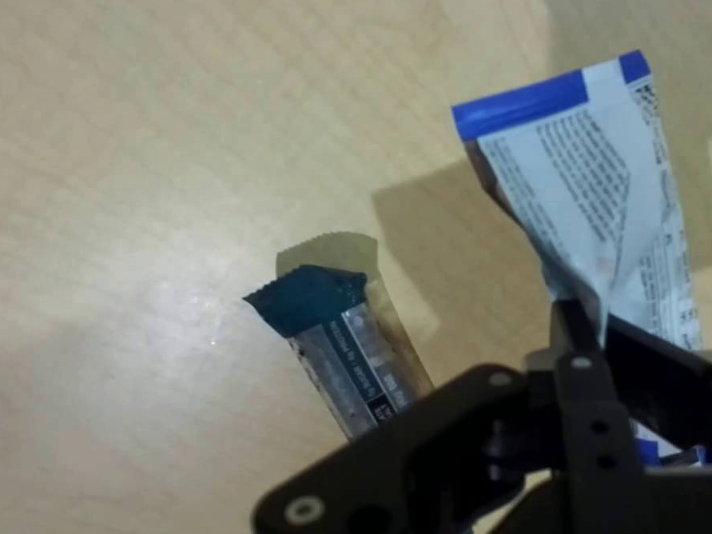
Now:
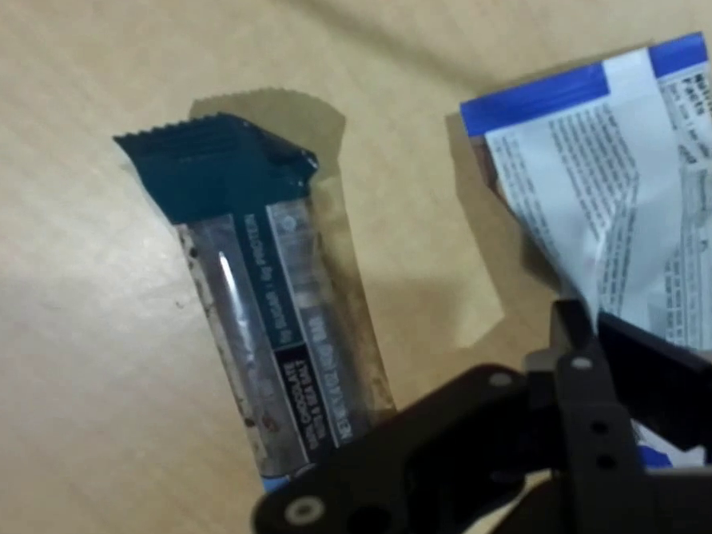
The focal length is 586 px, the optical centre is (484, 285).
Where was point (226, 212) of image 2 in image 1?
[317, 323]
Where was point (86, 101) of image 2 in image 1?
[209, 269]
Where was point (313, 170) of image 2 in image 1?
[365, 282]
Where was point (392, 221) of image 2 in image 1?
[422, 297]
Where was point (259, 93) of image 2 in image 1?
[317, 237]
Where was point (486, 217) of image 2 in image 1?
[485, 279]
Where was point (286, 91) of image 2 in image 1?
[334, 232]
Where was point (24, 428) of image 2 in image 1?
[208, 484]
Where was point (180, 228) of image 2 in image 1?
[290, 339]
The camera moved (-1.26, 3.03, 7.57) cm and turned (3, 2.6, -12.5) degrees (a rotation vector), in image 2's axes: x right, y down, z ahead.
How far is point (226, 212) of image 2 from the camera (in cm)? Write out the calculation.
Same point in image 1: (317, 323)
Lens distortion: small
With the camera's turn undone = (317, 323) rotated by (-3, -2.6, 12.5) degrees = (280, 314)
Parallax in y = 314 - 212 = 102 px
Pixels from centre = 314 - 285 = 29 px
Depth = (focal length * move down - pixels from centre * move ahead) / parallax = (586 * 3.03 - 29 * 7.57) / 102 = (1775.58 - 219.53) / 102 = 1556.05 / 102 = 15.3 cm
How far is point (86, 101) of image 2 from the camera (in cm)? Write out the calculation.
Same point in image 1: (209, 269)
Lens distortion: small
With the camera's turn undone = (209, 269) rotated by (-3, -2.6, 12.5) degrees = (184, 236)
Parallax in y = 236 - 101 = 135 px
Pixels from centre = 236 - 285 = -49 px
Depth = (focal length * move down - pixels from centre * move ahead) / parallax = (586 * 3.03 - (-49) * 7.57) / 135 = (1775.58 - (-370.93)) / 135 = 2146.51 / 135 = 15.9 cm
